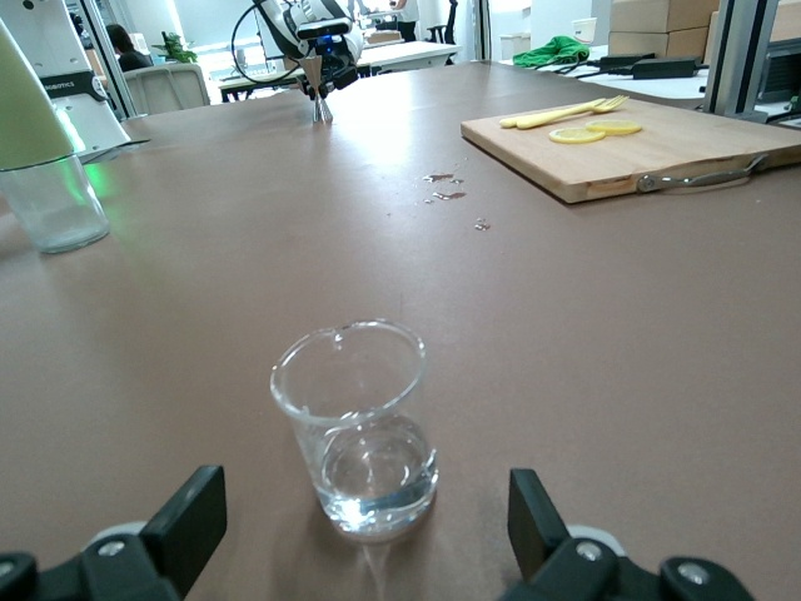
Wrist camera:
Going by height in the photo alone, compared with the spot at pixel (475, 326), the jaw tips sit lower.
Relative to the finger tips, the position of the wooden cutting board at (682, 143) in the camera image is higher.
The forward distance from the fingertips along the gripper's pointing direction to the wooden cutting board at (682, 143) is 30.6 cm.
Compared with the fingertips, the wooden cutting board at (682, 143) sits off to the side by 27.5 cm right.
